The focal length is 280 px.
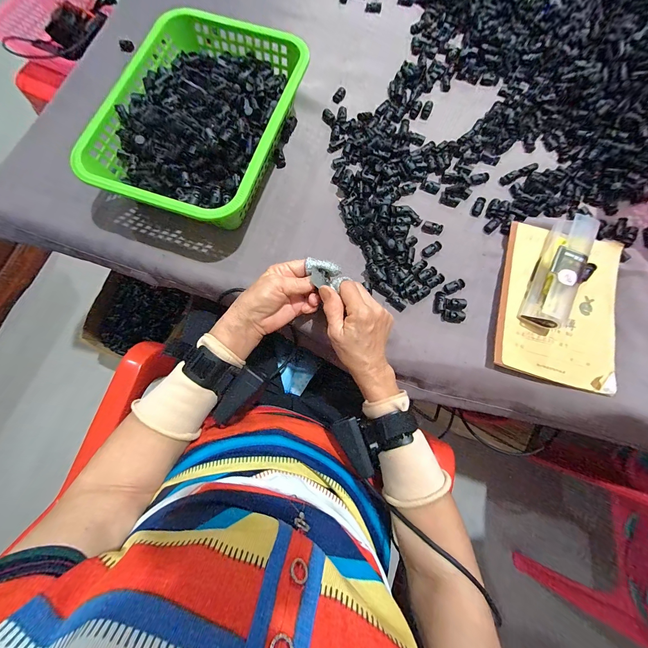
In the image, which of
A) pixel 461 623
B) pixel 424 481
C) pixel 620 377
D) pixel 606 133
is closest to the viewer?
pixel 461 623

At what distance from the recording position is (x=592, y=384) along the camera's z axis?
0.344 metres

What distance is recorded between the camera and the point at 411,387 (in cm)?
39.8

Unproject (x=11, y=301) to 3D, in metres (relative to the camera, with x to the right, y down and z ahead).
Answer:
(-0.966, -0.070, 0.875)

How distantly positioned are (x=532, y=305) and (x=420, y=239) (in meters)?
0.168

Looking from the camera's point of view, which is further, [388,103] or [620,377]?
[388,103]

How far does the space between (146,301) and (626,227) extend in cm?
95.1

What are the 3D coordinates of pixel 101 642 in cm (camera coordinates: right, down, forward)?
(-11.6, 16.6, 14.7)

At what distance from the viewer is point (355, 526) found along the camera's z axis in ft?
0.916

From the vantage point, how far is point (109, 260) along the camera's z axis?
0.399 metres

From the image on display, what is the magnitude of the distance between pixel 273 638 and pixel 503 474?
0.887 meters

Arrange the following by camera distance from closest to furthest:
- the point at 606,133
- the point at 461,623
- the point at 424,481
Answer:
the point at 461,623 → the point at 424,481 → the point at 606,133

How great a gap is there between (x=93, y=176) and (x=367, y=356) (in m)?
0.394

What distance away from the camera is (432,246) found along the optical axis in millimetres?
402

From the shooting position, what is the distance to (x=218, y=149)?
0.344 metres

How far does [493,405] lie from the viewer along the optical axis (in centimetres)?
39.8

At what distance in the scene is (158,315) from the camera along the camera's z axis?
0.741 meters

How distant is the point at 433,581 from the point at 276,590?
171 mm

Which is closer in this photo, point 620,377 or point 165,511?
point 165,511

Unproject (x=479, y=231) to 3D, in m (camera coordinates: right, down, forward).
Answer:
(0.226, -0.135, 0.411)

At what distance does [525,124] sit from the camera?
442 millimetres

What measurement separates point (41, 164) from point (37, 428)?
2.776ft

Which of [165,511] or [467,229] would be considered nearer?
[165,511]
